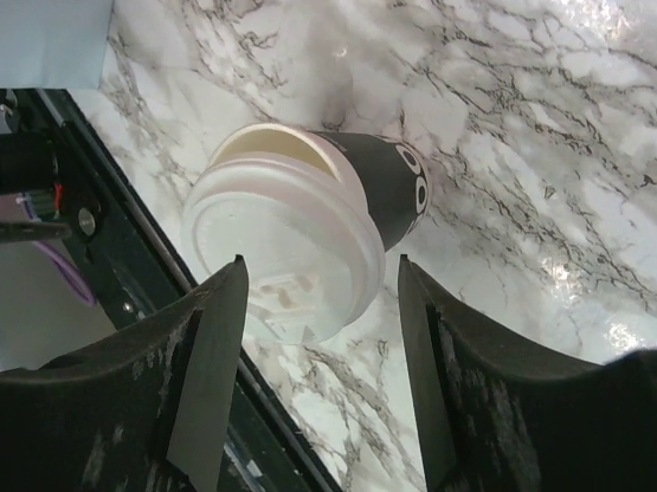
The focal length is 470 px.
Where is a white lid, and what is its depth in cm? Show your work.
Position in the image: (268, 208)
Edges: (212, 166), (351, 321)
Span in pixels = √((351 - 212)² + (321 - 166)²) = 208 px
Physical span ≈ 8.2 cm
Depth = focal length · physical span / span in pixels = 470 · 8.2 / 208 = 18.5 cm
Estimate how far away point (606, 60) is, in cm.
21.3
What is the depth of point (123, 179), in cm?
45.1
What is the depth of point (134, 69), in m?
0.406
